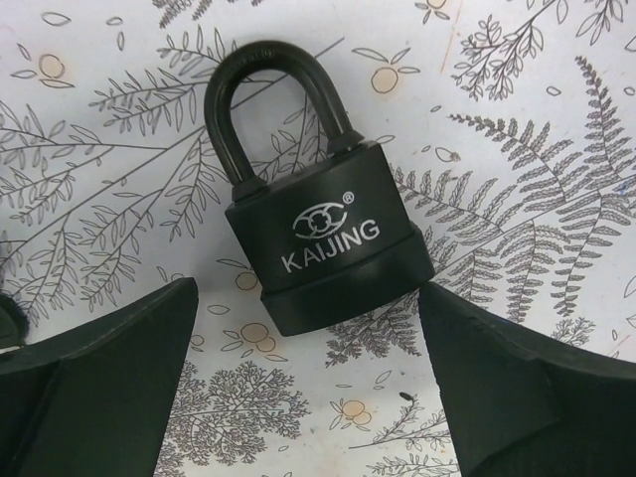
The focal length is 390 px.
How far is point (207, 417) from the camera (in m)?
0.179
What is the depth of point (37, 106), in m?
0.128
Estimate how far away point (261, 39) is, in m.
0.122
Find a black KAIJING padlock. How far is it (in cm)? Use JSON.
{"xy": [334, 248], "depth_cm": 12.0}
